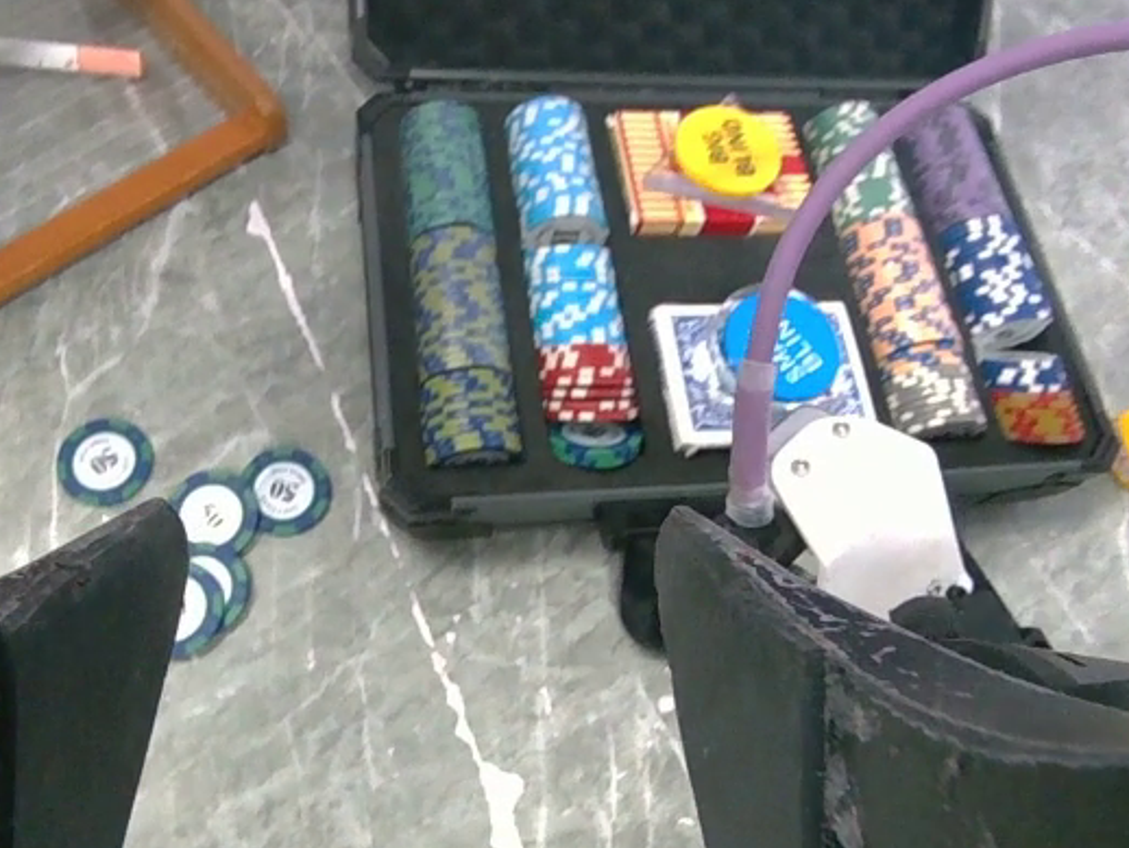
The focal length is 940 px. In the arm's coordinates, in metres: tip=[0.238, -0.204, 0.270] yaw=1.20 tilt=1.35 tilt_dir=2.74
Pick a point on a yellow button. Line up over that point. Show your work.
Yellow button: at (726, 149)
Going straight down, the gripper lands at: (341, 729)
Gap right in the picture ≈ 0.154 m
Gap up in the picture ≈ 0.247 m
Picture right, in the arm's axes = (cos(yaw), sin(yaw)) = (cos(1.20), sin(1.20)) = (0.362, 0.932)
Picture up, in the arm's axes = (-sin(yaw), cos(yaw)) = (-0.932, 0.362)
Move = gap right · picture right + gap up · picture up = 0.154 · (0.362, 0.932) + 0.247 · (-0.932, 0.362) = (-0.174, 0.233) m
Goal = tip + move = (0.238, -0.204) + (-0.174, 0.233) = (0.064, 0.029) m
Length of the move = √((-0.174)² + 0.233²) = 0.291 m
Already lined up (within 0.02 m)? 0.291 ≥ 0.02, so no
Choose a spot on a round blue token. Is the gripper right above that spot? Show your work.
Round blue token: at (809, 356)
Going straight down, the gripper lands at: (341, 729)
Gap right in the picture ≈ 0.180 m
Gap up in the picture ≈ 0.143 m
Picture right, in the arm's axes = (cos(yaw), sin(yaw)) = (cos(1.20), sin(1.20)) = (0.362, 0.932)
Picture up, in the arm's axes = (-sin(yaw), cos(yaw)) = (-0.932, 0.362)
Move = gap right · picture right + gap up · picture up = 0.180 · (0.362, 0.932) + 0.143 · (-0.932, 0.362) = (-0.068, 0.220) m
Goal = tip + move = (0.238, -0.204) + (-0.068, 0.220) = (0.170, 0.016) m
Length of the move = √((-0.068)² + 0.220²) = 0.230 m
Lined up (within 0.02 m)? 0.230 ≥ 0.02, so no
